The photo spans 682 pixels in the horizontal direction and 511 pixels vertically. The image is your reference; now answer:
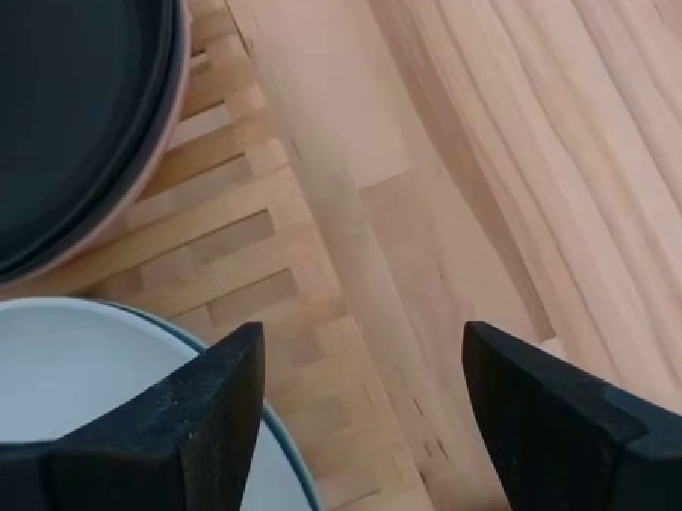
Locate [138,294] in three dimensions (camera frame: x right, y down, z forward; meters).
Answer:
(-0.084, 0.016, 0.201)

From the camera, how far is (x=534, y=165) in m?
0.371

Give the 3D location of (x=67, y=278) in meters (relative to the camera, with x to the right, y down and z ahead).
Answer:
(-0.116, 0.010, 0.203)

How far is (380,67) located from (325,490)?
1.046ft

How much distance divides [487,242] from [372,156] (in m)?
0.108

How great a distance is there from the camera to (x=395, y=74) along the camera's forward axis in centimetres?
39.0

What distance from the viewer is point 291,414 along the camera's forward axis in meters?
0.189

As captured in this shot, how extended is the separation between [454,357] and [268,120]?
22.5cm

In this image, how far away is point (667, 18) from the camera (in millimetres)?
381

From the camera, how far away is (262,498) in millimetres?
138

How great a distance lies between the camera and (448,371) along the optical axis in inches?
13.84

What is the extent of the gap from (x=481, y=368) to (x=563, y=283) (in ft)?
0.953

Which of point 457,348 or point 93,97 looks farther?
point 457,348

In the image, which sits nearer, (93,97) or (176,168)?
(93,97)

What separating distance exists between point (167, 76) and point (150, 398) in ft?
0.445

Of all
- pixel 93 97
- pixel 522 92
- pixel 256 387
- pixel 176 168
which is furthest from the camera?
pixel 522 92

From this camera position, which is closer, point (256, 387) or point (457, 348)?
point (256, 387)

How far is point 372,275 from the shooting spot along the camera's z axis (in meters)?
0.366

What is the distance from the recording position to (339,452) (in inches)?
7.30

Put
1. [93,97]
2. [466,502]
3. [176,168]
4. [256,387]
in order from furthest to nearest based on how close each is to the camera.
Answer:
[466,502] → [176,168] → [93,97] → [256,387]

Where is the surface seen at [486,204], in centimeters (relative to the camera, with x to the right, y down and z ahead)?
(10.7, -3.8, 36.9)

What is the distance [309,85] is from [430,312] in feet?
0.665

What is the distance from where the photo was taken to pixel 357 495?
183 mm
